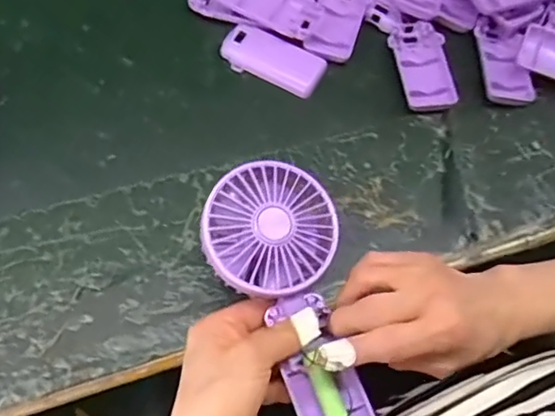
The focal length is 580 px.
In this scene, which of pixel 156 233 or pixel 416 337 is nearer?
pixel 416 337

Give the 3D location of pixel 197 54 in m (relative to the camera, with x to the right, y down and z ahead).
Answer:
(-0.075, -0.144, 0.544)

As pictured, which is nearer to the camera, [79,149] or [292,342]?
[292,342]

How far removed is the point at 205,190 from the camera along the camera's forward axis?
0.483m

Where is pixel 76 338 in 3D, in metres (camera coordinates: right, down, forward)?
(-0.146, 0.095, 0.424)

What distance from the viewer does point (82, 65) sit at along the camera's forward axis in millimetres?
526

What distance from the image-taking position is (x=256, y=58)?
0.528 m

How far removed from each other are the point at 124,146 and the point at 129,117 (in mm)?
26

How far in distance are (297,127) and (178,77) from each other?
0.378ft

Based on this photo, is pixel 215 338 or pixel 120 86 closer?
pixel 215 338

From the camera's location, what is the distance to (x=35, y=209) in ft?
1.523

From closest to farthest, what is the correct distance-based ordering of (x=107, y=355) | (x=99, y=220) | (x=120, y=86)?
(x=107, y=355)
(x=99, y=220)
(x=120, y=86)

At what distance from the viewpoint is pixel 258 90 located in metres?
0.529

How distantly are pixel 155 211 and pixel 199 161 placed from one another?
5.8 centimetres

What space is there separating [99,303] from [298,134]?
0.217 m

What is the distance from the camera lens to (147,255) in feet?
1.490

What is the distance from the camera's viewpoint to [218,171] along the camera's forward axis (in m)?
0.487

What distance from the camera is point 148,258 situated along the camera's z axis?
1.486ft

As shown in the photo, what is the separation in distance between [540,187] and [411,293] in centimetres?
22.6

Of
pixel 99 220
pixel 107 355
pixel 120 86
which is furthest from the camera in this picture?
pixel 120 86

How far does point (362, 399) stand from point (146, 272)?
190mm

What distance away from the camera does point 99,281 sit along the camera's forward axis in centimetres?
44.2

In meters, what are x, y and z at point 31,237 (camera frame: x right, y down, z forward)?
(-0.191, 0.023, 0.455)
